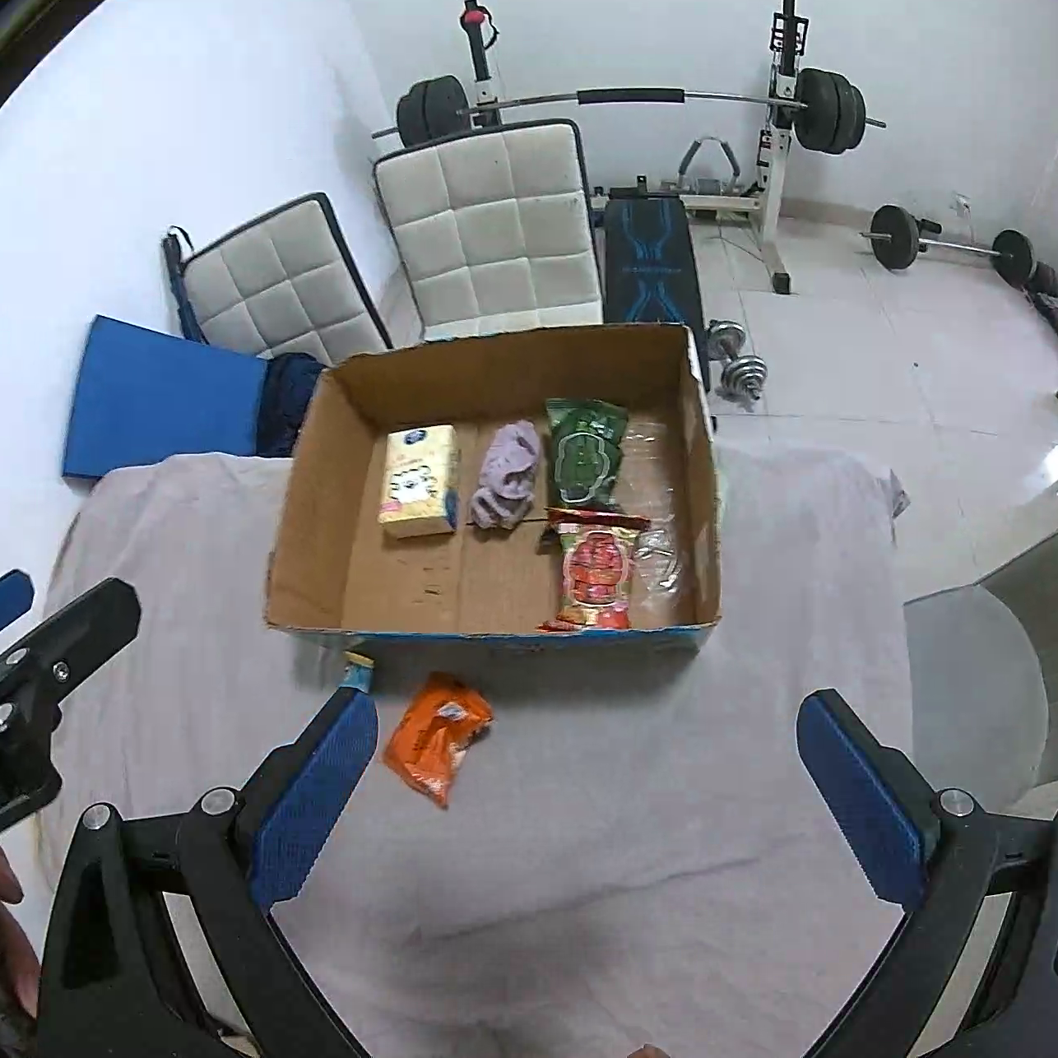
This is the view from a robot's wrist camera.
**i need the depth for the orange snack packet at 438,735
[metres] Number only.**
0.36

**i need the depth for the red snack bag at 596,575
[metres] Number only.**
0.38

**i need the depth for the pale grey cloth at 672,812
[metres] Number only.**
0.35

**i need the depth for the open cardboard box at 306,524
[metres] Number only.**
0.38

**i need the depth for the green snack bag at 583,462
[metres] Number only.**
0.41

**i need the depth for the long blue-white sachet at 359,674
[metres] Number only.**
0.40

